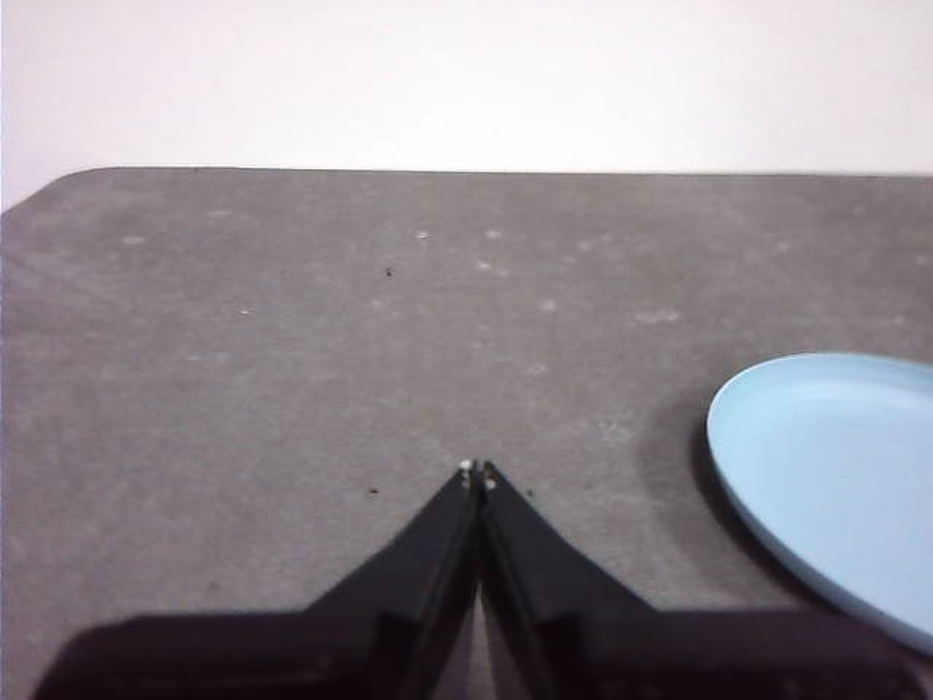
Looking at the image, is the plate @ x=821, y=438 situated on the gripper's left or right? Right
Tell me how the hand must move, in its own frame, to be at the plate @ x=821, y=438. 181 mm to the right, 94 mm down, 197 mm forward
